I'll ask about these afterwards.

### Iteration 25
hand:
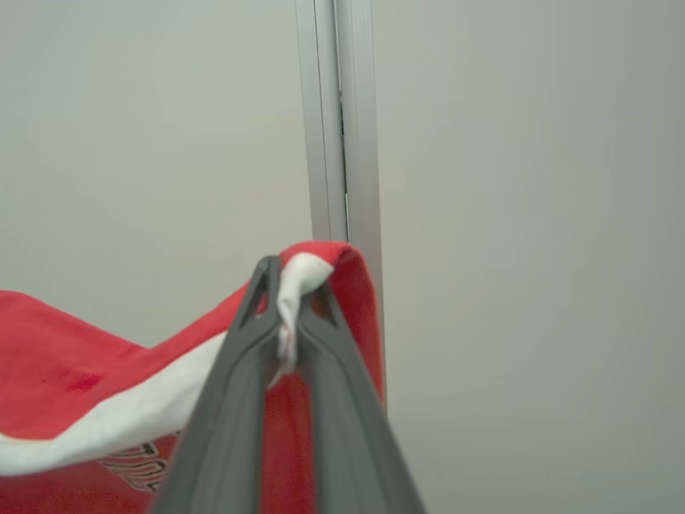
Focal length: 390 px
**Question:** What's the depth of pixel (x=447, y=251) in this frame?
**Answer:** 0.400 m

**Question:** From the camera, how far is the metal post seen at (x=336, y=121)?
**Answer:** 0.395 m

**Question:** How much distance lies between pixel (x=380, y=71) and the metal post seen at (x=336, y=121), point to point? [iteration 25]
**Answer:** 0.062 m


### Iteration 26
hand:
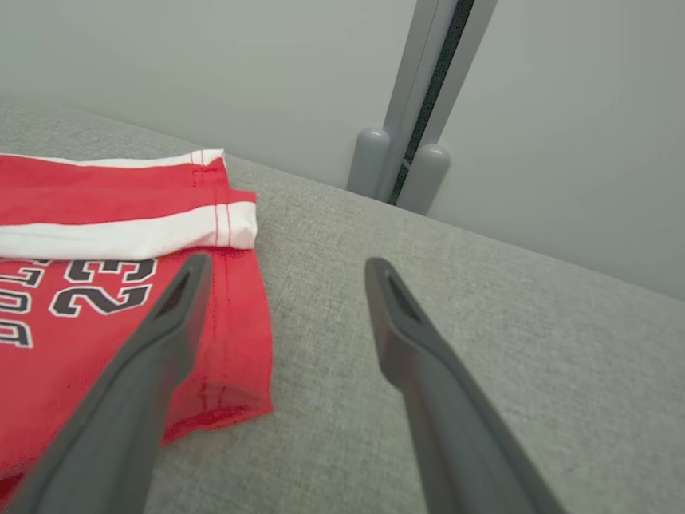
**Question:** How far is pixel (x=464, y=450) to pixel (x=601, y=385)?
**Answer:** 0.133 m

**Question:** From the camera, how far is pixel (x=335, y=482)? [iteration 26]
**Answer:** 0.119 m

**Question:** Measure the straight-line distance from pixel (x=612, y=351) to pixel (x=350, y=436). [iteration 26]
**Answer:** 0.127 m


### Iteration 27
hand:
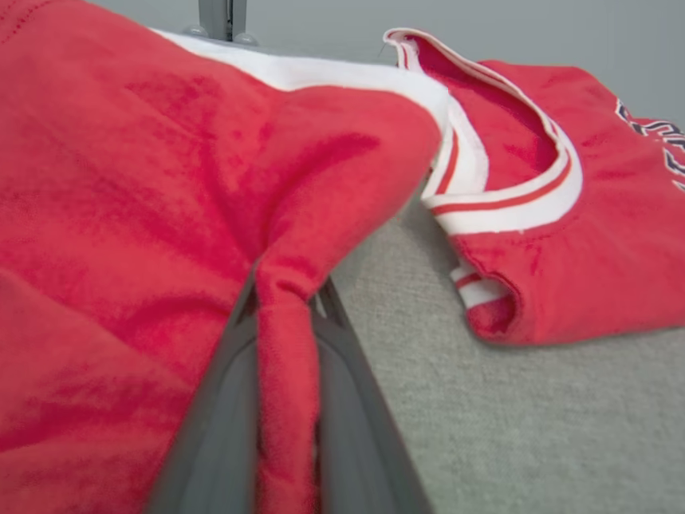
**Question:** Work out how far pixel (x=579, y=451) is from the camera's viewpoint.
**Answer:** 0.124 m


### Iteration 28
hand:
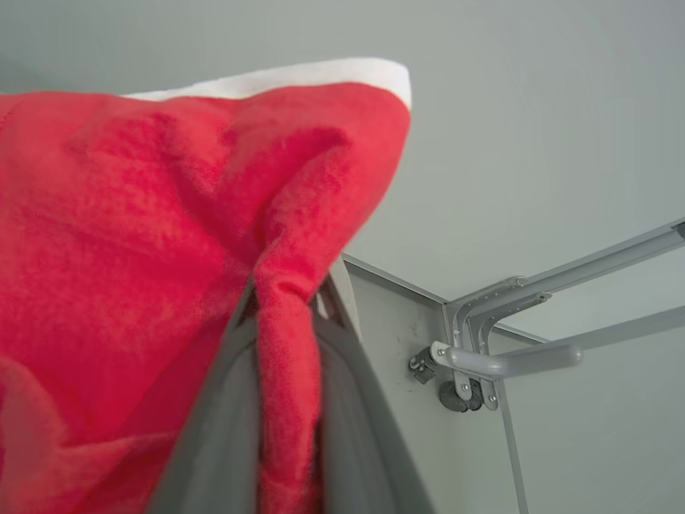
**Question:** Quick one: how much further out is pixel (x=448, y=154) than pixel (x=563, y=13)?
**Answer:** 0.153 m

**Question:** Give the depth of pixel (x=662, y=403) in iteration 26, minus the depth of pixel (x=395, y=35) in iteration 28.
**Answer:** -0.267 m

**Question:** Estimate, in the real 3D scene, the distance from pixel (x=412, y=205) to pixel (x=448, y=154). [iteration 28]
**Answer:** 0.109 m

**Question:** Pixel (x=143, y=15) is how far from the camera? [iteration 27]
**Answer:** 0.480 m

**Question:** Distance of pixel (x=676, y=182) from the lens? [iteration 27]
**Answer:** 0.207 m

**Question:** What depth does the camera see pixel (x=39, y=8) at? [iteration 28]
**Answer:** 0.363 m

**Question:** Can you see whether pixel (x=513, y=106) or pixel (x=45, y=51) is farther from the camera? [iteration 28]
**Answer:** pixel (x=513, y=106)

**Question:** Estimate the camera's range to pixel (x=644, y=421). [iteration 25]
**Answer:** 0.407 m

